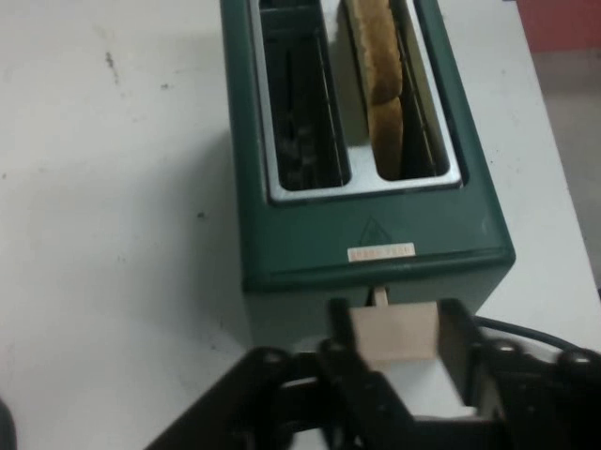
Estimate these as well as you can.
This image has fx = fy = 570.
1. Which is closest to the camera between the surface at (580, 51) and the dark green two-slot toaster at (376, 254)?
dark green two-slot toaster at (376, 254)
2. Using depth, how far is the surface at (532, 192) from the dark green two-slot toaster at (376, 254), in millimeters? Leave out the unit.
248
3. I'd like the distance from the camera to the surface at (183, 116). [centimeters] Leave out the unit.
48.5
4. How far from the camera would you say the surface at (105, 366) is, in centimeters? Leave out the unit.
39.0
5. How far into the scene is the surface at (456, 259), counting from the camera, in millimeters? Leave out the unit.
255
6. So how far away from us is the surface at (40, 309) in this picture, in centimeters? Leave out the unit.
40.8
